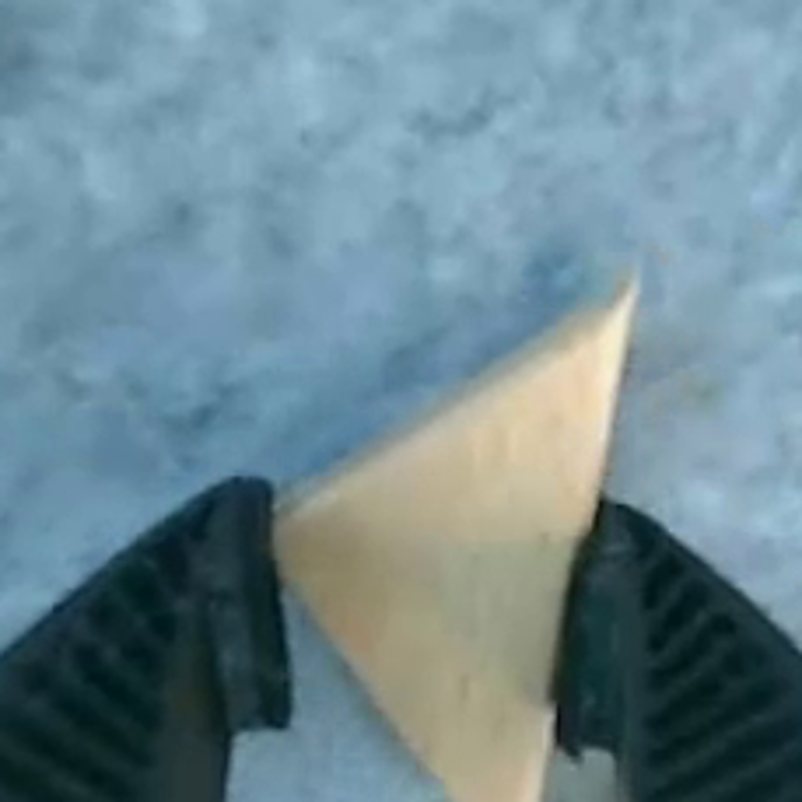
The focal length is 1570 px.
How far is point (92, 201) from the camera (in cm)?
12.0
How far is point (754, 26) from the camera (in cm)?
11.2
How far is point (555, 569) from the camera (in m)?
0.117
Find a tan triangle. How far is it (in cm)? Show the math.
Location: (432, 548)
Endpoints: (277, 527), (566, 582)
Size in the image = √((566 − 277)² + (582 − 527)²) = 294 px
True size ≈ 2.2 cm
Depth = focal length × true size / size in the image = 1570 × 2.2 / 294 = 11.7 cm
